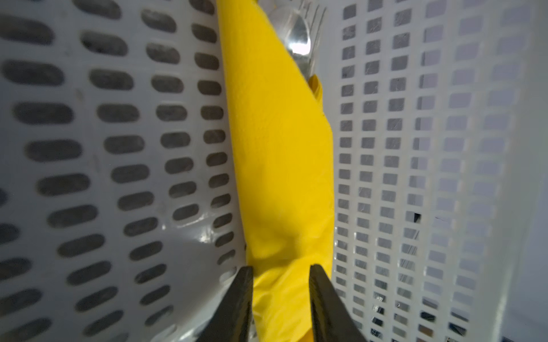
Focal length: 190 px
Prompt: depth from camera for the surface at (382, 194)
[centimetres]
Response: 12.6

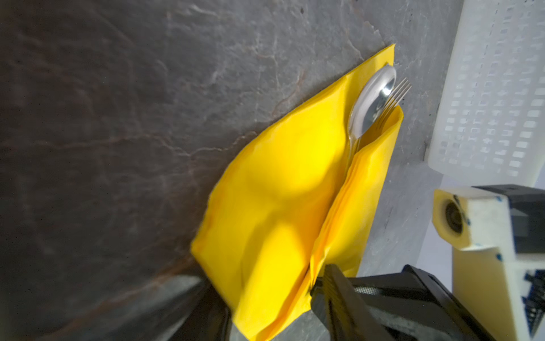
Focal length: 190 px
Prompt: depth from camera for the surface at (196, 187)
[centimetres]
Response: 7.7

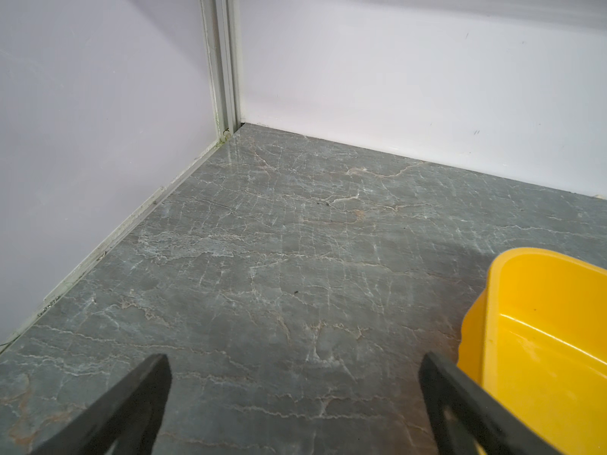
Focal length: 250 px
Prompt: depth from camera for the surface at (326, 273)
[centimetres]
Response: 24.1

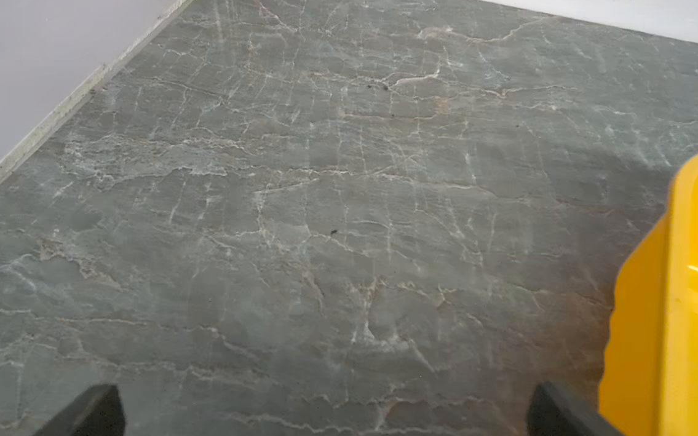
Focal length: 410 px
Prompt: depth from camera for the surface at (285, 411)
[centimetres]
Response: 16.7

